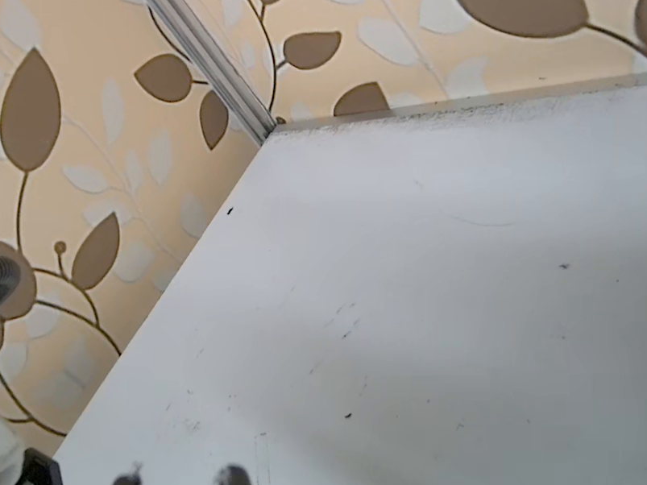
Where along the depth axis is pixel (17, 167), counting from the camera? Use centimeters. Tell me briefly. 63.3 cm from the camera.
please estimate depth for pixel (613, 35)
Use centimeters. Tell me briefly. Roughly 54.3 cm from the viewpoint.
how far away is pixel (409, 449) from the camera in this shot
Use centimeters. Tell me briefly. 42.4 cm, roughly.
